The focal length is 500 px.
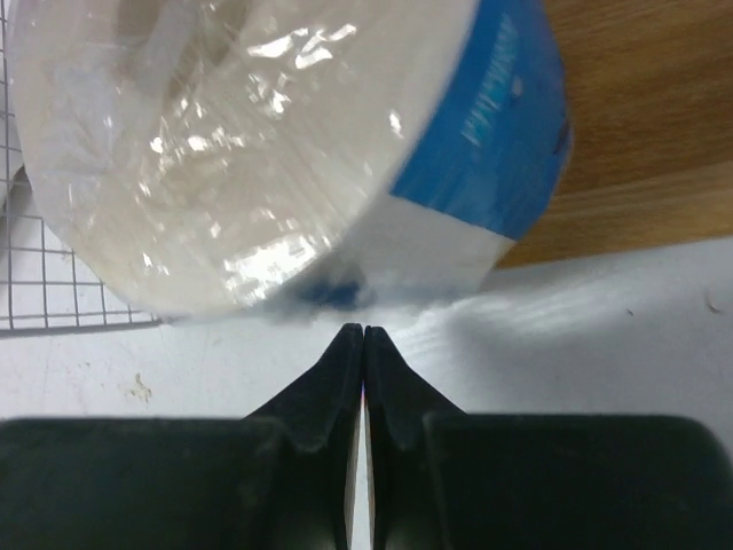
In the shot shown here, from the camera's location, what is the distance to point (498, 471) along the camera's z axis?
31 millimetres

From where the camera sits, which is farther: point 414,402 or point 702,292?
point 702,292

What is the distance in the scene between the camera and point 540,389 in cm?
16.7

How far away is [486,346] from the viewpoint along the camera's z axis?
0.176m

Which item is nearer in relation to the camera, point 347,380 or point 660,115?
point 347,380

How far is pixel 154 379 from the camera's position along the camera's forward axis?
256 mm

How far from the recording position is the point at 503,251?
0.482ft

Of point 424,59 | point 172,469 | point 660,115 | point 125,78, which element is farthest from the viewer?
point 660,115

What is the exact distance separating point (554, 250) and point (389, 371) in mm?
80

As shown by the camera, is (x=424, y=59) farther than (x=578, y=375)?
No

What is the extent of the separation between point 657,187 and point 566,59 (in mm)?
49

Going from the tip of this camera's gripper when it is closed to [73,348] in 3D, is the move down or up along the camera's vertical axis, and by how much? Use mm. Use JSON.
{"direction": "down", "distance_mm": 25}

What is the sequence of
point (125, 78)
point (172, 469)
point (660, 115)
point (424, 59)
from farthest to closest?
1. point (660, 115)
2. point (125, 78)
3. point (424, 59)
4. point (172, 469)

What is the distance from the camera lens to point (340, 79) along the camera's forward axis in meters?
0.071

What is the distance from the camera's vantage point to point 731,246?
0.469ft

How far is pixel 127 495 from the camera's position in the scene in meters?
0.030

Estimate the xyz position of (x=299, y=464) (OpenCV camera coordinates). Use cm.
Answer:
(-0.5, 1.6, 4.1)

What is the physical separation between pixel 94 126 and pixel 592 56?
140 mm

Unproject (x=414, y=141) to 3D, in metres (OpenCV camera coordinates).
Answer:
(0.007, -0.018, 0.069)

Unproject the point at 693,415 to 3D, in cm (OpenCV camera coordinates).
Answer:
(9.8, 4.2, 14.6)

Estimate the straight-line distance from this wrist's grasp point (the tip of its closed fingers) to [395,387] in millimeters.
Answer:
56

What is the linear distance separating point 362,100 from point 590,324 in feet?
0.404

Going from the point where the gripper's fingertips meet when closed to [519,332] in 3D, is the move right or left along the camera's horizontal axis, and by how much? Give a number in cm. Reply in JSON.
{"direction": "right", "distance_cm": 5.4}

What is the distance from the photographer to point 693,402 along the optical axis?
0.146 metres

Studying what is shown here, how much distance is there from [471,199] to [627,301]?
9.0cm

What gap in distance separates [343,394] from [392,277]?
2.8 centimetres

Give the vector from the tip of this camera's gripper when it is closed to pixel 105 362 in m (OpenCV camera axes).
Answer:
(-0.143, 0.030, 0.125)
